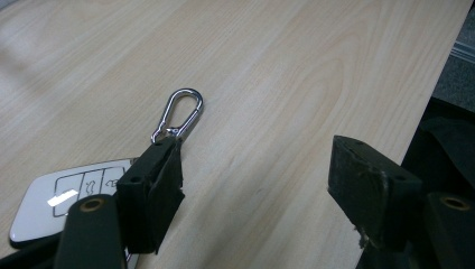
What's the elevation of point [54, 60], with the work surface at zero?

0.000 m.

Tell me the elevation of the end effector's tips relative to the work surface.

0.026 m.

